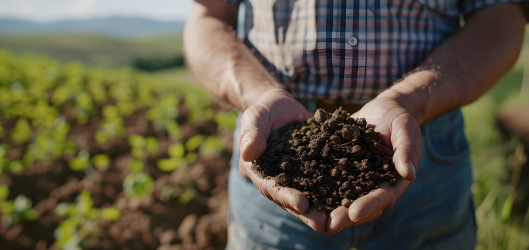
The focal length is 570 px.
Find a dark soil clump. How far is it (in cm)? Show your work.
Position in the image: (327, 159)
Opposite edges: (254, 161), (392, 163)
Apparent size = √((392 − 254)² + (163 − 161)²) = 138 px
Real size ≈ 16.0 cm
Depth = focal length × real size ÷ apparent size = 570 × 16.0 ÷ 138 = 66.1 cm
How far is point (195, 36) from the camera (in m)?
0.802
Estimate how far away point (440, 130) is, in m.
0.761
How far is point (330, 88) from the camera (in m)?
0.734
